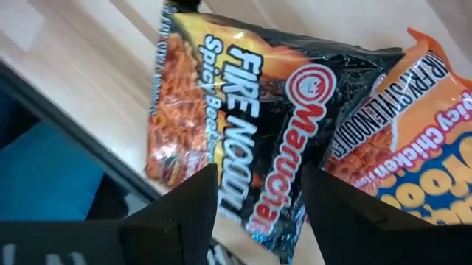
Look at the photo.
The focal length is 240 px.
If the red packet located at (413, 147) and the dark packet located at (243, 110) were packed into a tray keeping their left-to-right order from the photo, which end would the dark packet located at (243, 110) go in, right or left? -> left
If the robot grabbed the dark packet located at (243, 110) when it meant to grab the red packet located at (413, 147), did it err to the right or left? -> left
